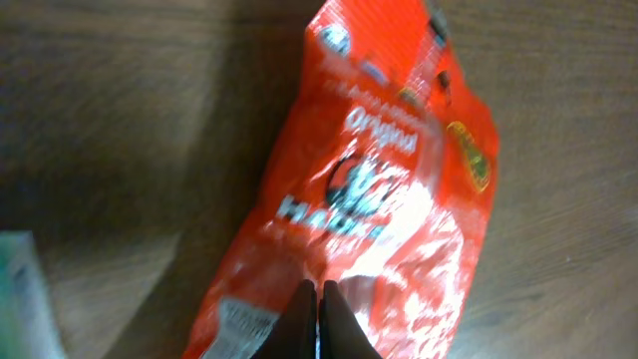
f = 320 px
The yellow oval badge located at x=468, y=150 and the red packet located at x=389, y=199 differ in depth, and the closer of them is the red packet.
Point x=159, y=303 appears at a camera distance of 10.3 cm.
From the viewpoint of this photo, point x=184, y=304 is 10.7 cm away.
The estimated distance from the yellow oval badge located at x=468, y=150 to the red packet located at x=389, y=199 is 4.1 cm.
